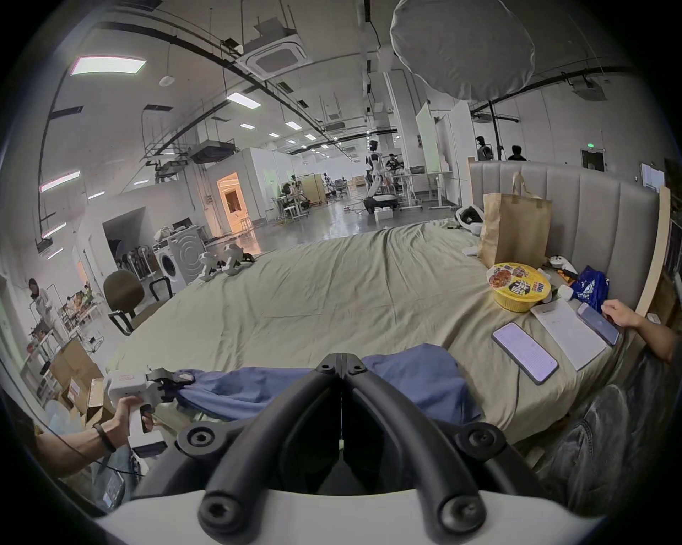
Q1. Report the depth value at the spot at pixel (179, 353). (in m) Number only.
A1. 0.49

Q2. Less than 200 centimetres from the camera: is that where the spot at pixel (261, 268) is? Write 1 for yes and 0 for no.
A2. 1

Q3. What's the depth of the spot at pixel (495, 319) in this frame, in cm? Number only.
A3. 38

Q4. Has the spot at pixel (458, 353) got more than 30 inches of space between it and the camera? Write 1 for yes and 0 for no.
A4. 0

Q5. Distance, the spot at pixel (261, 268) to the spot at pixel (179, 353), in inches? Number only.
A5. 26

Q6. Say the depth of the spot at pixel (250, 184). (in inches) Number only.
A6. 253

